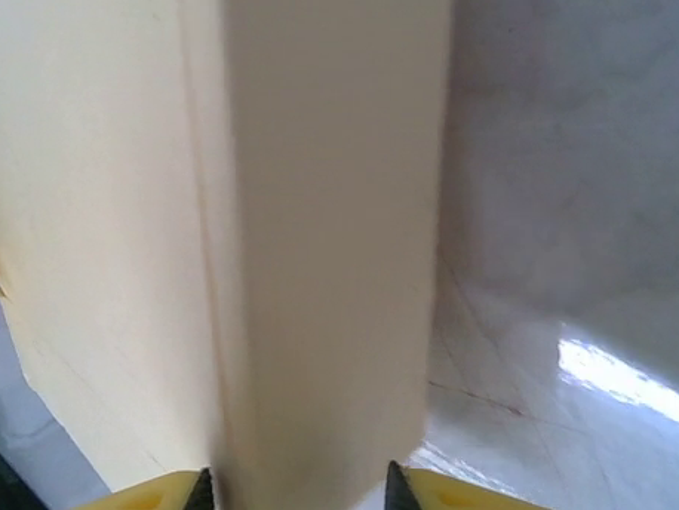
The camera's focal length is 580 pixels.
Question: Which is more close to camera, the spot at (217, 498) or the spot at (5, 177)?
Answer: the spot at (217, 498)

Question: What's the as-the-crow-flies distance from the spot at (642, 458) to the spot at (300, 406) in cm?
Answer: 6.6 centimetres

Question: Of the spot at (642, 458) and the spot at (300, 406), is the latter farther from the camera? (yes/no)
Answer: no

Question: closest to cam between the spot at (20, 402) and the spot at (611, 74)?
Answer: the spot at (611, 74)

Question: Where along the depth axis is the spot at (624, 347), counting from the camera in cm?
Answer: 10.2 centimetres

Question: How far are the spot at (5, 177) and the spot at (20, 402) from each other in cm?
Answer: 28.6 centimetres

